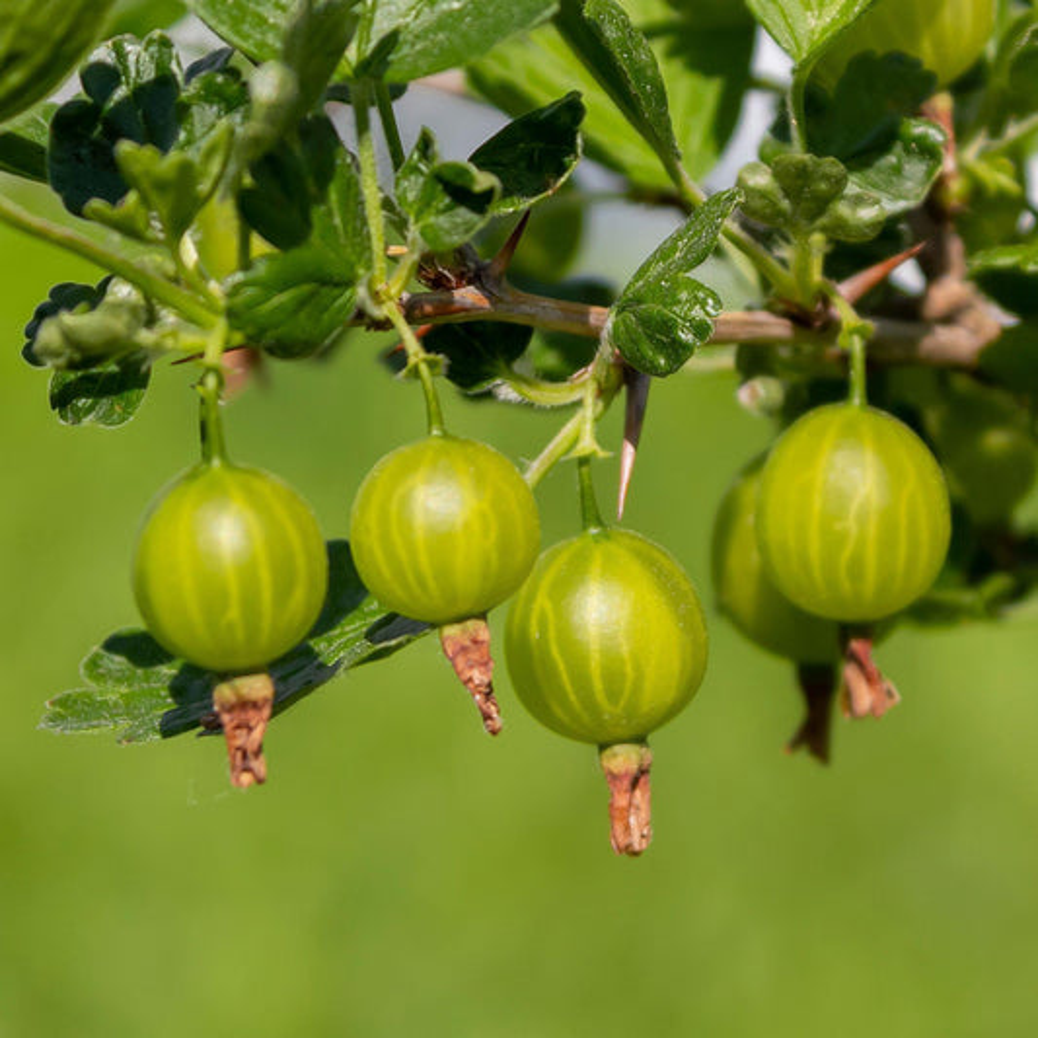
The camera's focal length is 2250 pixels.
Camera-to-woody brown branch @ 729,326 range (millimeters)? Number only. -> 177
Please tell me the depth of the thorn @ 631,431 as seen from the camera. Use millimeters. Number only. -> 169
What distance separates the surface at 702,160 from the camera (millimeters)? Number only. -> 210
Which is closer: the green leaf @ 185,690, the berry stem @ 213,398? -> berry stem
